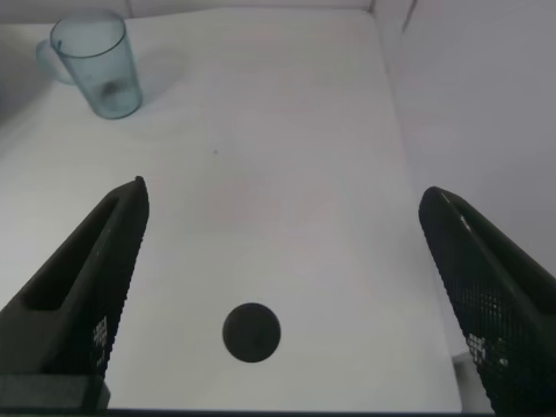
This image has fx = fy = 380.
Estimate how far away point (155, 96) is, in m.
0.523
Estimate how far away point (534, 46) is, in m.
0.276
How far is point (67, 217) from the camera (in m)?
0.437
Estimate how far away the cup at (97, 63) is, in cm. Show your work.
Actual span ≈ 8.8 cm
Endpoints: (78, 87), (125, 30)
Span in pixels = √((125 - 78)² + (87 - 30)²) = 74 px
Depth = focal length × actual span / span in pixels = 380 × 8.8 / 74 = 45.2 cm
